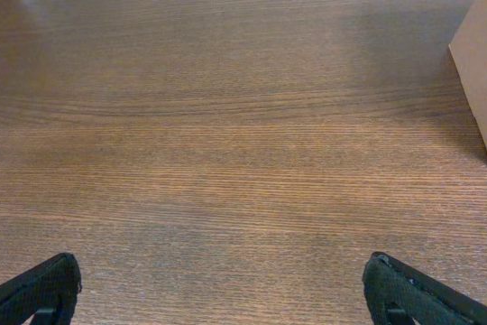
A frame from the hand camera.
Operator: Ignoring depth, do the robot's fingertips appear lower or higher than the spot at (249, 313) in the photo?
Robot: higher
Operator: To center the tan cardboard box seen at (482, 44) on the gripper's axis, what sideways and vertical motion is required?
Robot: right by 19.4 centimetres and up by 5.6 centimetres
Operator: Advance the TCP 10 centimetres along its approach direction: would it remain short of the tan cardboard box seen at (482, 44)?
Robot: yes
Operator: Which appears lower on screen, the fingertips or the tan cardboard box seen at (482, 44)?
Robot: the fingertips
